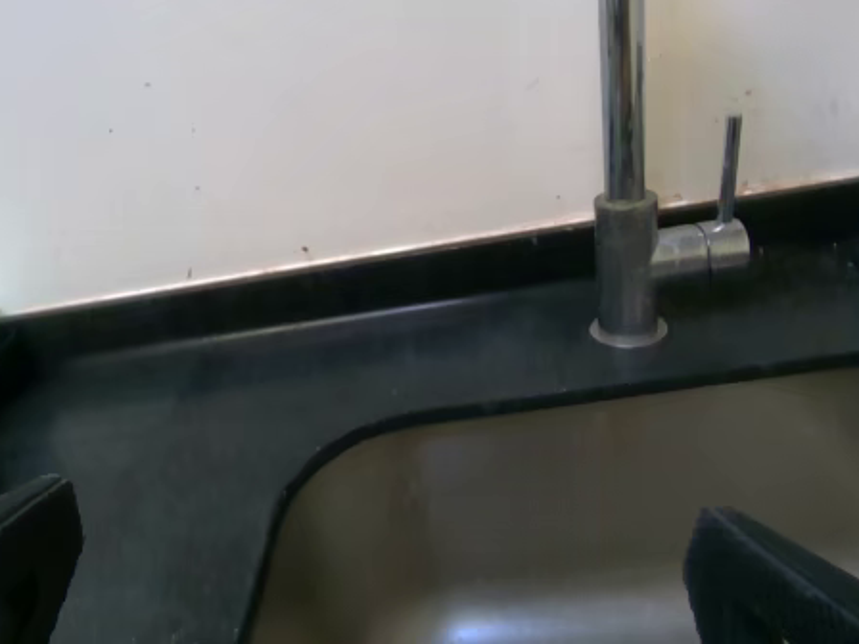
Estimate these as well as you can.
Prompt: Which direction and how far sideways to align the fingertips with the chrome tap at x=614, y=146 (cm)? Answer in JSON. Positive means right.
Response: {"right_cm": 13.3}

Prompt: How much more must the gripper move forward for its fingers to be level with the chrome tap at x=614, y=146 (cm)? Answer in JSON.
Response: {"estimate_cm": 30.9}

